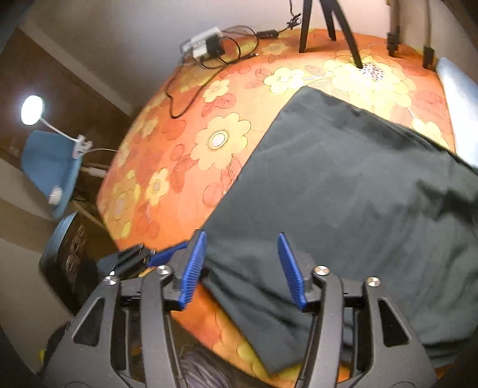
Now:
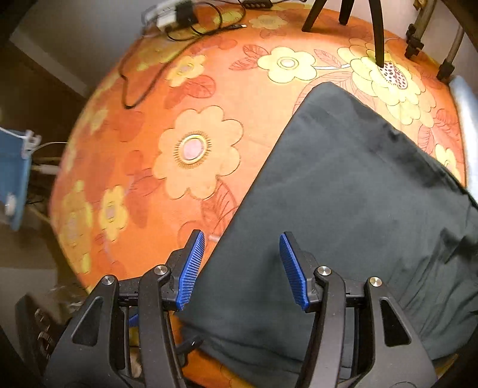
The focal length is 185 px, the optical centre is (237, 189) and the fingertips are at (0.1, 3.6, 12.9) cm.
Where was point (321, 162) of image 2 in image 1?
[298, 138]
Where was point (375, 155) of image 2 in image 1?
[342, 129]
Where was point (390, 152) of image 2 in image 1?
[355, 125]
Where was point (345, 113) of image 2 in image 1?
[316, 104]
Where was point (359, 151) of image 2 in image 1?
[328, 128]
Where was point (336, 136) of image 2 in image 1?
[310, 120]
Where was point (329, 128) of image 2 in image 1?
[304, 115]
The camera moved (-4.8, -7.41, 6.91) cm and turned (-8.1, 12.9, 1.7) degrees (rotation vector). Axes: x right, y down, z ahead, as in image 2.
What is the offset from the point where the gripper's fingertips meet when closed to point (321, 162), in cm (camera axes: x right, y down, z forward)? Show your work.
Same point in image 1: (298, 138)
Lens distortion: small
With the camera's turn undone = (298, 138) rotated by (8.1, -12.9, -1.7) degrees = (254, 110)
Shift in x = 254 - 321 = -67 px
Pixels from centre = 254 - 237 = 17 px
Depth = (focal length * move right - pixels from centre * move ahead) / shift = (185 * (-4.8) - 17 * 6.91) / (-67) = (-888 - 117.47) / (-67) = -1005.47 / (-67) = 15.0 cm
Right of the camera: about 7.4 cm
Down from the camera: about -2.3 cm
Offset = (right, down, depth) - fingertips = (7.4, -2.3, 15.0) - (0.1, 3.6, 12.9) = (7.3, -5.9, 2.1) cm
Would the fingertips close on that exact spot? no
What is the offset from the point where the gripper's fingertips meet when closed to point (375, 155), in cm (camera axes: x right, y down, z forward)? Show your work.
Same point in image 1: (342, 129)
Lens distortion: too large to triangulate
Estimated depth: about 13.4 cm
Right of the camera: about 12.8 cm
Down from the camera: about -3.2 cm
Offset = (right, down, depth) - fingertips = (12.8, -3.2, 13.4) - (0.1, 3.6, 12.9) = (12.7, -6.8, 0.5) cm
Would the fingertips close on that exact spot? no
